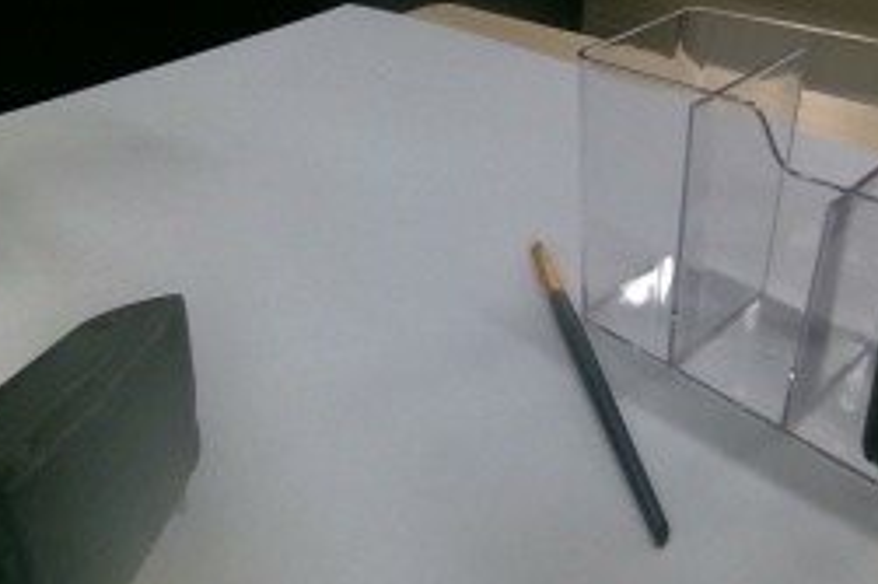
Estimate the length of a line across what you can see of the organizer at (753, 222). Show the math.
Physical size ≈ 11.8 cm
Edges: (796, 435), (872, 40)
Apparent size = sqrt((872 - 796)^2 + (435 - 40)^2) = 402 px
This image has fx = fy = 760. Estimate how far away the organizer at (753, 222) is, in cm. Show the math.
Distance from the camera = focal length * physical size / apparent size = 760 * 11.8 / 402 = 22.3 cm
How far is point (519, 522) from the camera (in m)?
0.216
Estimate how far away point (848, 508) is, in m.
0.210
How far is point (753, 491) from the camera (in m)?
0.218
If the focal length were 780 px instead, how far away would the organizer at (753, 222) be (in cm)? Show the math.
Distance from the camera = focal length * physical size / apparent size = 780 * 11.8 / 402 = 22.9 cm
